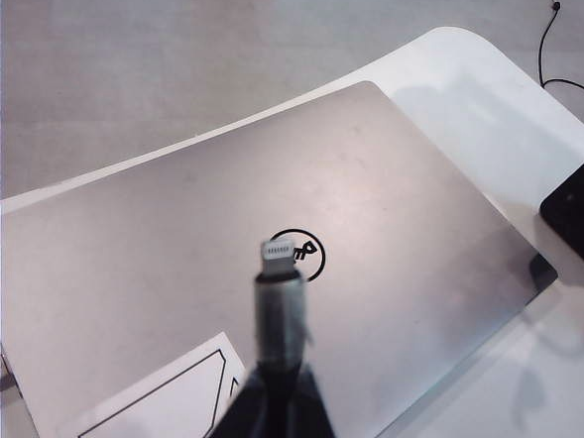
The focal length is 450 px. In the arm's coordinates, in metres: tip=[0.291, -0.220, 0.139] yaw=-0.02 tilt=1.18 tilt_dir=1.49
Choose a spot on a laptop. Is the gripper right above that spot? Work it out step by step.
Laptop: at (131, 267)
Spot straight below the gripper: (281, 381)
Gap right in the image: about -0.085 m
Gap up in the image: about 0.105 m
Image right, in the arm's axes = (cos(yaw), sin(yaw)) = (cos(-0.02), sin(-0.02)) = (1.000, -0.020)
Image up, in the arm's axes = (-sin(yaw), cos(yaw)) = (0.020, 1.000)
Move = gap right * image right + gap up * image up = -0.085 * (1.000, -0.020) + 0.105 * (0.020, 1.000) = (-0.083, 0.107) m
Goal = tip + move = (0.291, -0.220) + (-0.083, 0.107) = (0.208, -0.113) m
Length of the move = sqrt((-0.083)^2 + 0.107^2) = 0.135 m
Lined up (within 0.02 m)? 0.135 >= 0.02, so no
